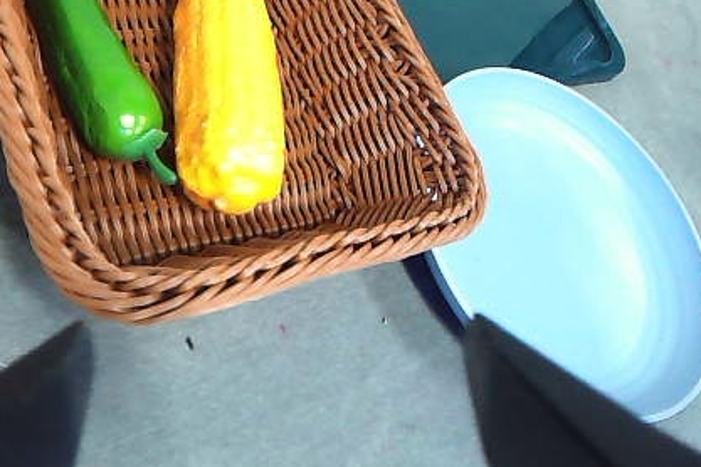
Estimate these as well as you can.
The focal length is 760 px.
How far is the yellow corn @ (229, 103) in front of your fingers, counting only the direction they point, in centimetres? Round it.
18 centimetres.
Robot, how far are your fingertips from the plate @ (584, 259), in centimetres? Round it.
35 centimetres.
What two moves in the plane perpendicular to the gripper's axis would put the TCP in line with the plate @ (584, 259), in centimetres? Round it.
17 centimetres to the right; 13 centimetres down.
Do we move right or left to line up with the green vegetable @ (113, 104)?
Left.
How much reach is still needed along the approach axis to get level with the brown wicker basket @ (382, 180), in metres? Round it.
0.22 metres.
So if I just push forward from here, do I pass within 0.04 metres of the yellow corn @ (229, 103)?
Yep.
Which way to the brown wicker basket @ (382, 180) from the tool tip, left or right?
Right.
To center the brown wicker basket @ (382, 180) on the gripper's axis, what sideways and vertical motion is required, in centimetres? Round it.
5 centimetres to the right; 6 centimetres down.
